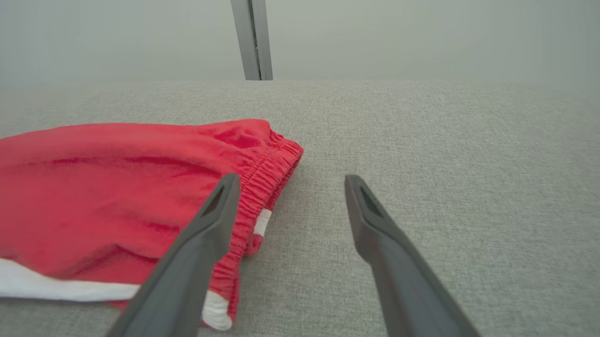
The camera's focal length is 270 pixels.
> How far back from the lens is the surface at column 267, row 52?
about 639 mm
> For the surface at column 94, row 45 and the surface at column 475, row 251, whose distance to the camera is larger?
the surface at column 94, row 45
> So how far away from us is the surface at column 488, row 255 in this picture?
about 167 mm
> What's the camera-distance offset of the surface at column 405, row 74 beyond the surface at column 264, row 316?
about 496 mm
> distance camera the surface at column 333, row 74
about 657 mm
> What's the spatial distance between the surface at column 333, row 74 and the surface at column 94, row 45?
about 640 mm
